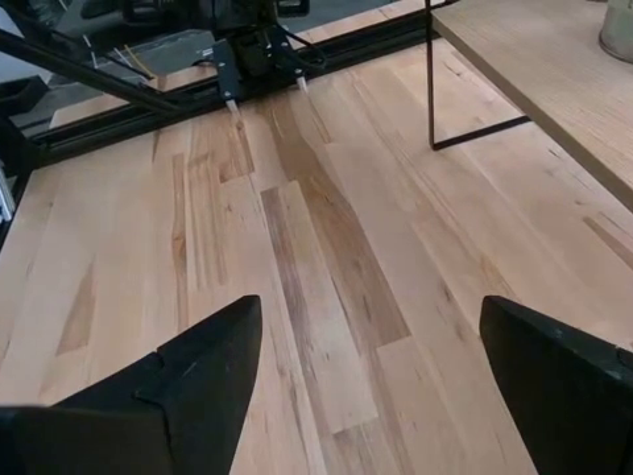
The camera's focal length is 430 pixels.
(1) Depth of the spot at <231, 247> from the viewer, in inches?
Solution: 17.5
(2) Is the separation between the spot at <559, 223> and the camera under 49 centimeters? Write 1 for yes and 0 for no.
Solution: 1
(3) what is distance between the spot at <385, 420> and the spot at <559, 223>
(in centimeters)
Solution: 23.0
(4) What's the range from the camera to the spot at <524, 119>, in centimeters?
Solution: 47.5
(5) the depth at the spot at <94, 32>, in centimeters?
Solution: 90.5
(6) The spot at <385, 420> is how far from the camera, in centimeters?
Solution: 29.2
